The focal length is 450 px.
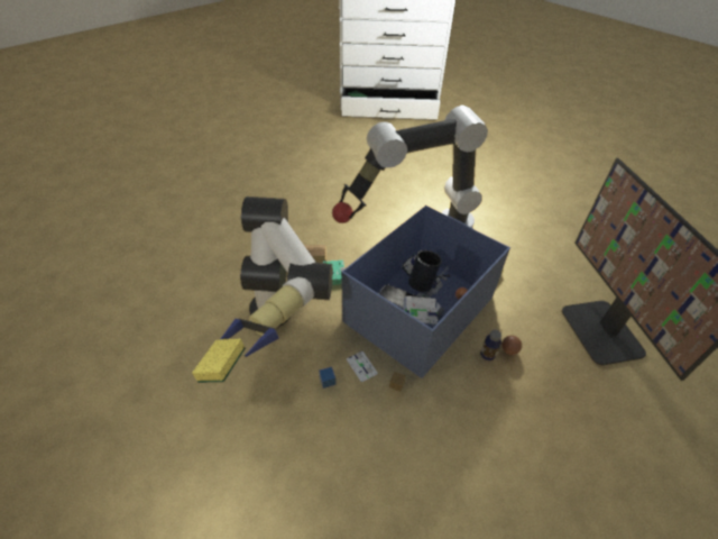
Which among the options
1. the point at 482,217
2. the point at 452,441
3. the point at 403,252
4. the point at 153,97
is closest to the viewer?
the point at 452,441

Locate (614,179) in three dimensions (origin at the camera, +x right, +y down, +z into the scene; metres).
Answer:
(0.700, -0.248, 1.234)

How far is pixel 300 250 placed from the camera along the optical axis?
46.60 inches

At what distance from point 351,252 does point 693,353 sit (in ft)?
3.31

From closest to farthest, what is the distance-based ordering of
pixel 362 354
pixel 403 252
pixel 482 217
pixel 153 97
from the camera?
1. pixel 362 354
2. pixel 403 252
3. pixel 482 217
4. pixel 153 97

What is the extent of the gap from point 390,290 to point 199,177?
1057 millimetres

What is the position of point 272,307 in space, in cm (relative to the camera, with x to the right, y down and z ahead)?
(-20.9, 9.0, 107.9)

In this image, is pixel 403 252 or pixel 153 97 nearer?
pixel 403 252

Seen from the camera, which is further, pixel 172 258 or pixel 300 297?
pixel 172 258

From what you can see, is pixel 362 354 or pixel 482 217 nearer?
pixel 362 354

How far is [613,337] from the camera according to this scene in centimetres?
134.5

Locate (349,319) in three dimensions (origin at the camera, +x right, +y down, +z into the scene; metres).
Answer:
(-0.028, 0.149, 1.341)

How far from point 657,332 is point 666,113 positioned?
1.79 m

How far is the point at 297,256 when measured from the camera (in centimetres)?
117.5

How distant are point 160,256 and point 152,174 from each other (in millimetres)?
527

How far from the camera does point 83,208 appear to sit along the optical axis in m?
1.74

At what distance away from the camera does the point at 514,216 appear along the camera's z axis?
175.3 centimetres

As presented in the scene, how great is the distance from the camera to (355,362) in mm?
1278

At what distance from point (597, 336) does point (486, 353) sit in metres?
0.36

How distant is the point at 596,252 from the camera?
134.3 centimetres

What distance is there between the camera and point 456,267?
1.50 meters

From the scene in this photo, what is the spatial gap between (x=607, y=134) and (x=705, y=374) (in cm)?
136.8

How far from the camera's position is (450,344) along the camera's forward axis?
1312mm
